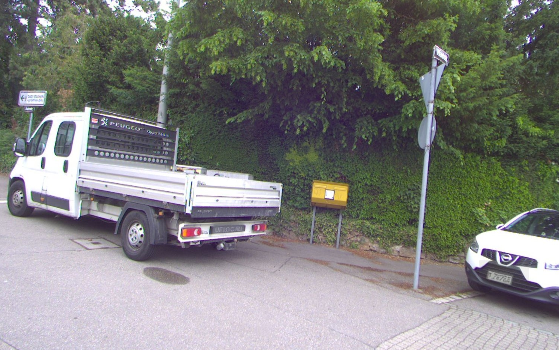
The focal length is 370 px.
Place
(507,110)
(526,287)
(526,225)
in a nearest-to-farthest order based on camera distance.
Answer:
(526,287) < (526,225) < (507,110)

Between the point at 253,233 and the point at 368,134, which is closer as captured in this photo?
the point at 253,233

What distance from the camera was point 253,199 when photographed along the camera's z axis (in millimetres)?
5850

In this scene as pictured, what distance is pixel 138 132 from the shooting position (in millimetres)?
7344

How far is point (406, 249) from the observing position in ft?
29.3

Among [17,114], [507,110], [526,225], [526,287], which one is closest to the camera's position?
[526,287]

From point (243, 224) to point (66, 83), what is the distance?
1110 centimetres

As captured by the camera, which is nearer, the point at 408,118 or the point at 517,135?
the point at 408,118

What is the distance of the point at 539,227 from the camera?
24.1ft

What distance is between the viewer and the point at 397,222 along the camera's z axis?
8762 millimetres

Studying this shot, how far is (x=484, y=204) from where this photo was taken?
8.82 metres

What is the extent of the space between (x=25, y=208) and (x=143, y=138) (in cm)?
277

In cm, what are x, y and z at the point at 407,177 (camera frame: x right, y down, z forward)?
(307, 6, 874)

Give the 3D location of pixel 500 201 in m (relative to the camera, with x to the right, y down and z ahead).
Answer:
(5.45, 0.62, 8.90)

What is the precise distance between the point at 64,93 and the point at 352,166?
992 centimetres

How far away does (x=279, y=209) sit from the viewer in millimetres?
6501

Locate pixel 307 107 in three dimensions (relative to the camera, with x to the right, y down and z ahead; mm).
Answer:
(647, -1471, 8341)

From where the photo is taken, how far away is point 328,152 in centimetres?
894

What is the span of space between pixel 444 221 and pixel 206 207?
6198 millimetres

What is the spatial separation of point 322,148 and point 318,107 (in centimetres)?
140

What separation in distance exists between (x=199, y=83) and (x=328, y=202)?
14.4 ft

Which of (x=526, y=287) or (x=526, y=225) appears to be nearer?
(x=526, y=287)

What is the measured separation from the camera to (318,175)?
8943mm
